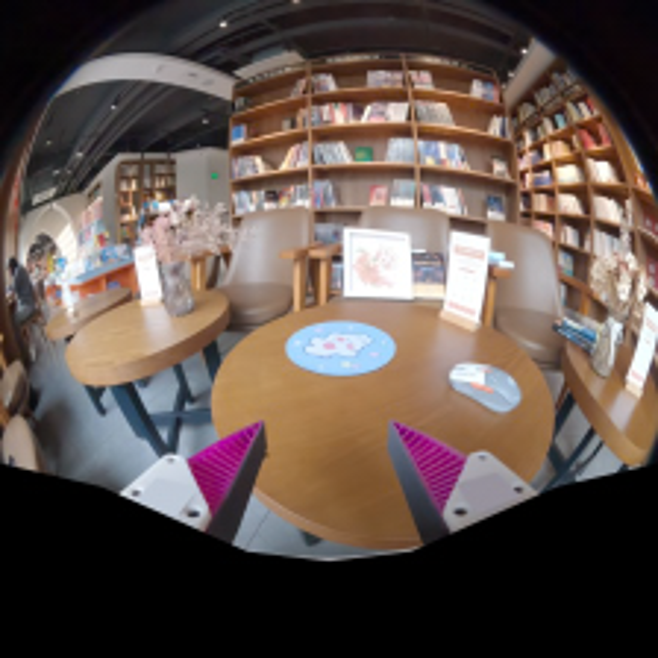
Which is closer to the camera if you compare the round light-wood desk at (330, 421) and point (371, 248)?
Answer:
the round light-wood desk at (330, 421)
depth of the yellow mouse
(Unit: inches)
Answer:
I can't find the yellow mouse in this picture.
Give me the range from the camera to the tall narrow white sign at (465, 277). (Unit: inches)
Answer:
approx. 20.9 inches
The upright white card at (148, 274) is how far from point (239, 421), in inches?
Answer:
approx. 28.7 inches
